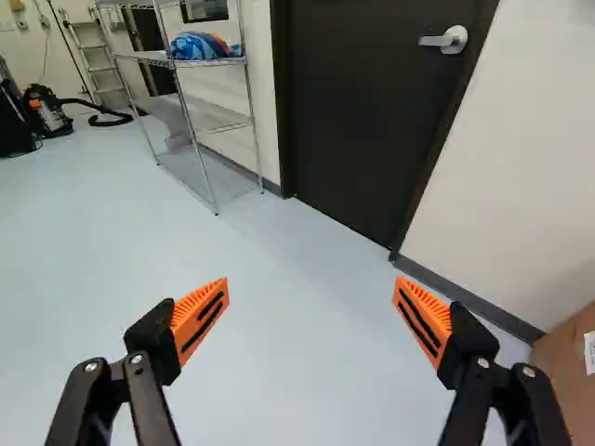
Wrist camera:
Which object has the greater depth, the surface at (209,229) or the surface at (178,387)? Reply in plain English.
As for the surface at (209,229) and the surface at (178,387), the farther away is the surface at (209,229).
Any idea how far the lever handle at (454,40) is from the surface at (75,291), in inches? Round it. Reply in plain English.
distance from the lever handle at (454,40) to the surface at (75,291) is roughly 75 in
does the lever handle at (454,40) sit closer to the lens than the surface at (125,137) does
yes
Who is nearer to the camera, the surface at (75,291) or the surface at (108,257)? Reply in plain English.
Measured from the camera, the closer of the surface at (75,291) and the surface at (108,257) is the surface at (75,291).
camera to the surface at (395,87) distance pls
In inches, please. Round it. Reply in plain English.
The z-distance from the camera to the surface at (395,87) is 35 in.
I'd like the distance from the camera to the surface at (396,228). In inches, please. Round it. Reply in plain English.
The surface at (396,228) lies at roughly 48 in from the camera.
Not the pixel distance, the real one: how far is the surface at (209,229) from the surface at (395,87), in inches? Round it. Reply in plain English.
The distance separating the surface at (209,229) and the surface at (395,87) is roughly 51 in.
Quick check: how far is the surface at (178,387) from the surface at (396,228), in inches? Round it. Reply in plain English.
The direct distance between the surface at (178,387) and the surface at (396,228) works out to 48 in.
